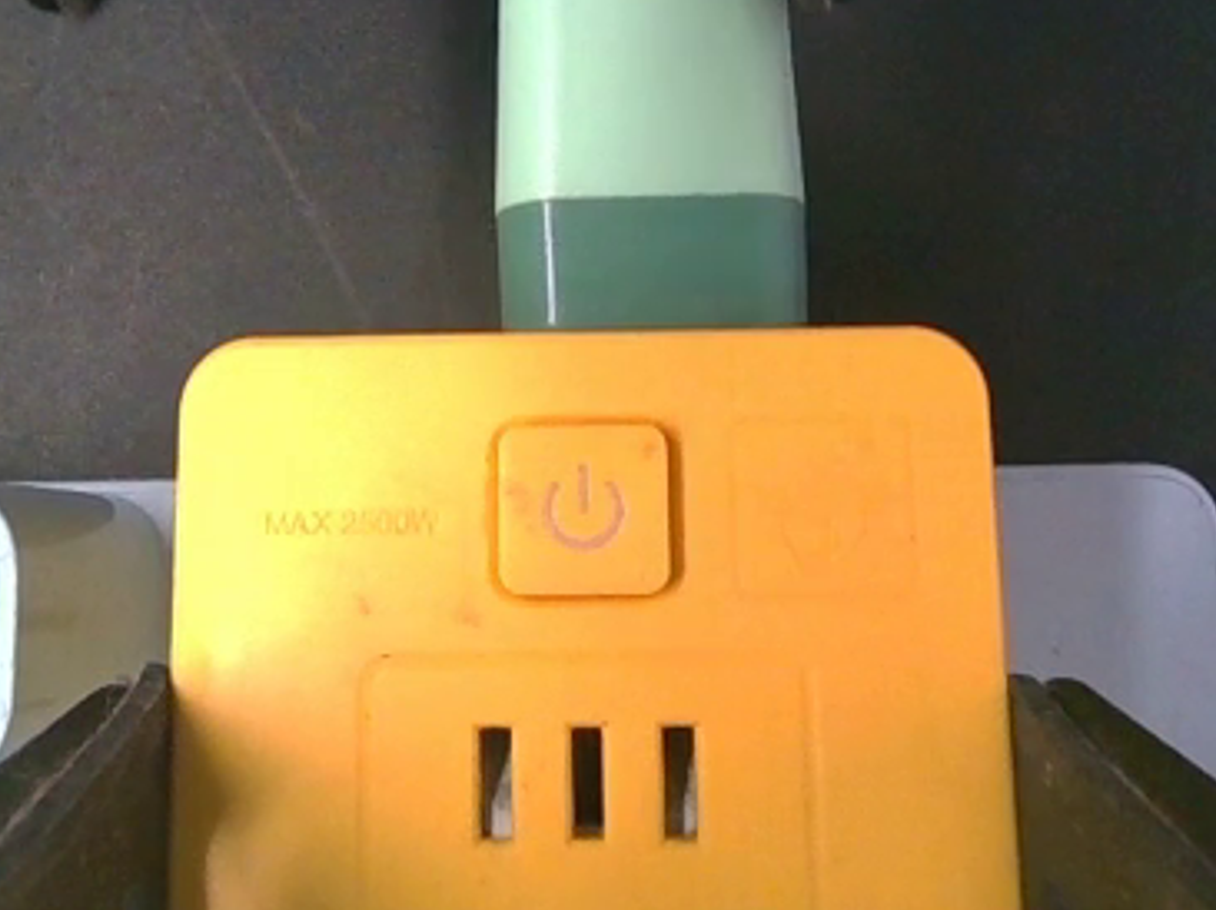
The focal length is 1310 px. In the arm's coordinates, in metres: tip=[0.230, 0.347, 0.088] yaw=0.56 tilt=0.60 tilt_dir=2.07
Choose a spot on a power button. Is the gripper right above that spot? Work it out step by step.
Power button: pixel (583, 486)
Where the gripper would land: (589, 752)
Gap right in the picture ≈ 0.000 m
Gap up in the picture ≈ 0.020 m
Picture right, in the arm's axes = (cos(yaw), sin(yaw)) = (cos(0.56), sin(0.56)) = (0.847, 0.531)
Picture up, in the arm's axes = (-sin(yaw), cos(yaw)) = (-0.531, 0.847)
Move = gap right × picture right + gap up × picture up = 0.000 × (0.847, 0.531) + 0.020 × (-0.531, 0.847) = (-0.011, 0.017) m
New position = tip + move = (0.230, 0.347) + (-0.011, 0.017) = (0.219, 0.364) m
Distance to move = √((-0.011)² + 0.017²) = 0.02025 m
Lined up (within 0.02 m)? 0.02025 ≥ 0.02, so no
